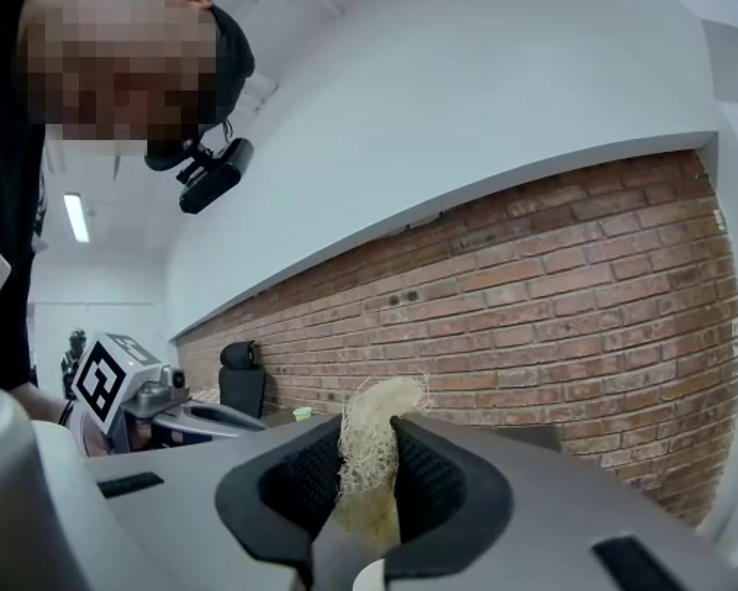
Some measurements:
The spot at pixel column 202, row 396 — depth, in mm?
approx. 1497 mm
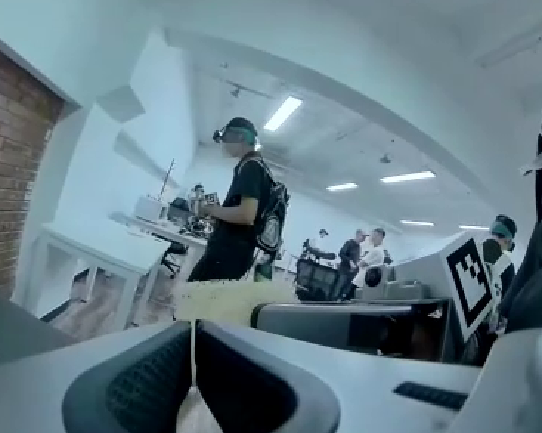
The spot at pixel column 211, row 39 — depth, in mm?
approx. 1221 mm
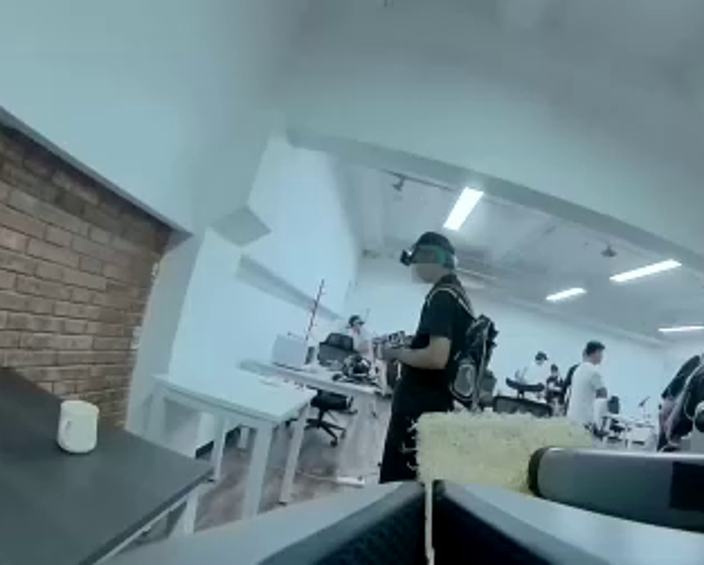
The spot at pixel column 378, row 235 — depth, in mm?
approx. 4843 mm
